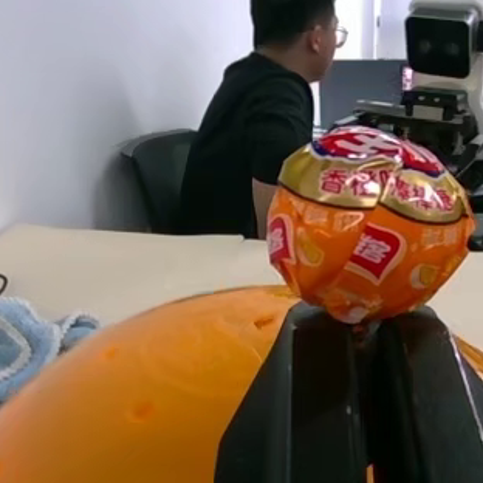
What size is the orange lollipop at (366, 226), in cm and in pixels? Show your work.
Real span ≈ 2.7 cm
Edge pixels: (294, 154), (433, 293)
Span in pixels = √((433 − 294)² + (293 − 154)²) = 197 px
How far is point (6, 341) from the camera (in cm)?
55.7
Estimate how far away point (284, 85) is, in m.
1.050
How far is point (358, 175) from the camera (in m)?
0.078
